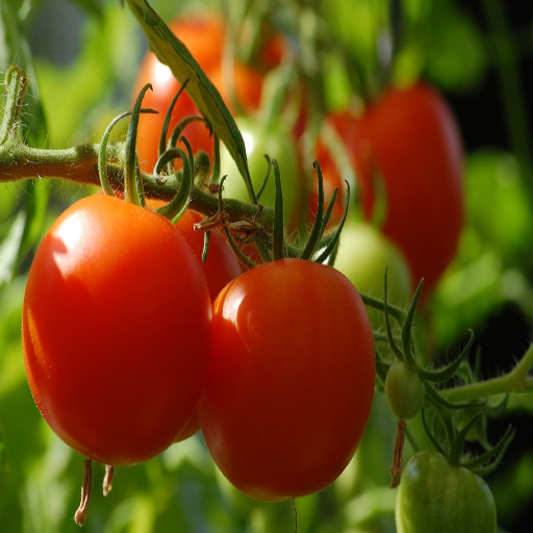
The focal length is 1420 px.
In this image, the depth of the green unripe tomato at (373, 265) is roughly 44.9 cm.
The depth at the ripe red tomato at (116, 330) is 28.8 cm.
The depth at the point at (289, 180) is 47.7 cm.
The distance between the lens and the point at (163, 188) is 31.1 cm.
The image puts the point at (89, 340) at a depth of 28.7 cm.
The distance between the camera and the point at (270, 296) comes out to 30.0 cm.
